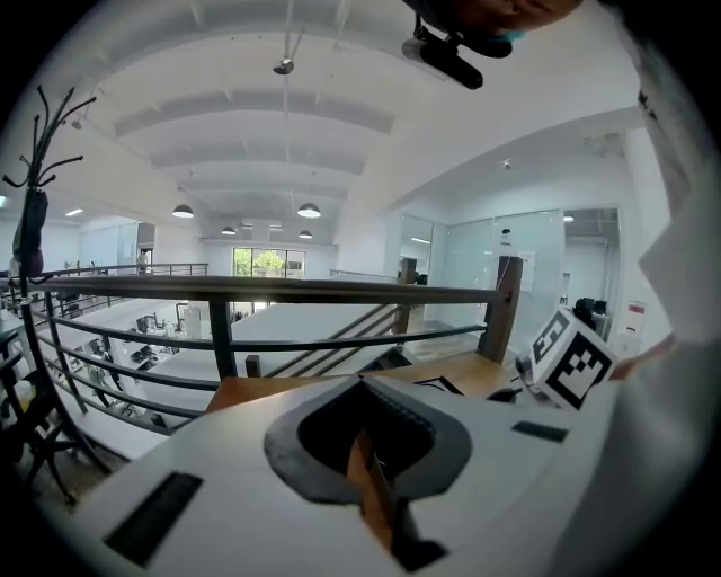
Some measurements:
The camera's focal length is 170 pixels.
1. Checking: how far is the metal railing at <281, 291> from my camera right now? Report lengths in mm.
516 mm
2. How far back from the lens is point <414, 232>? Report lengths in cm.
387.2 cm
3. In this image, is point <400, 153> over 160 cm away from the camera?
yes
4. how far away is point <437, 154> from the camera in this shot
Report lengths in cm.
154.4 cm
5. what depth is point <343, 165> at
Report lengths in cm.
377.3 cm
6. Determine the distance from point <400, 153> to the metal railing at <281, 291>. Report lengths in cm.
295.0 cm
